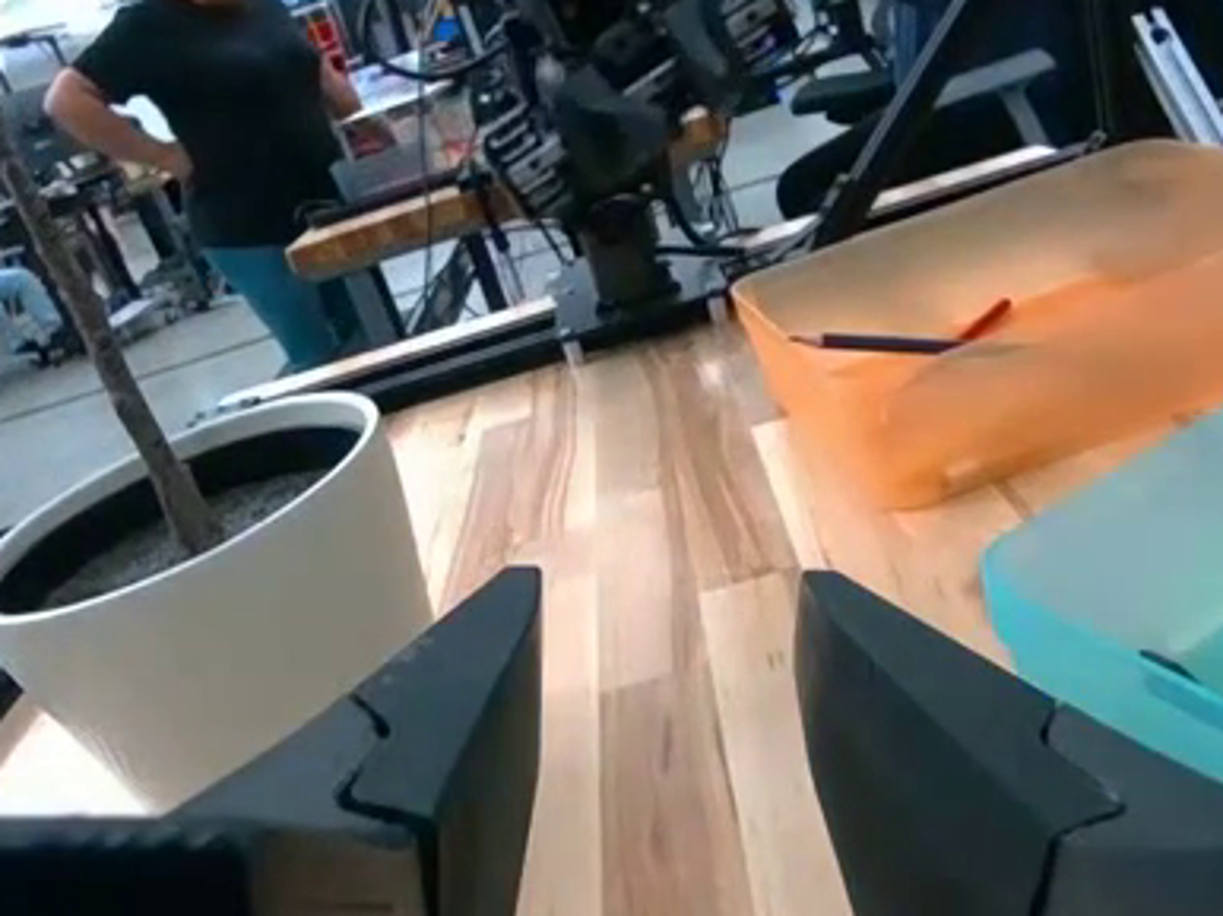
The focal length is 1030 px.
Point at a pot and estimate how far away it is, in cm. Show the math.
Location: (194, 660)
Endpoints: (39, 705), (395, 467)
Apparent size = sqrt((395 - 39)^2 + (705 - 467)^2) = 428 px
True size ≈ 11.9 cm
Distance from the camera = focal length * true size / apparent size = 1030 * 11.9 / 428 = 28.6 cm
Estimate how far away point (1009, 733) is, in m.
0.070
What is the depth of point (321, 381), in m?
0.842
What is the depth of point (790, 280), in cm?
57.8
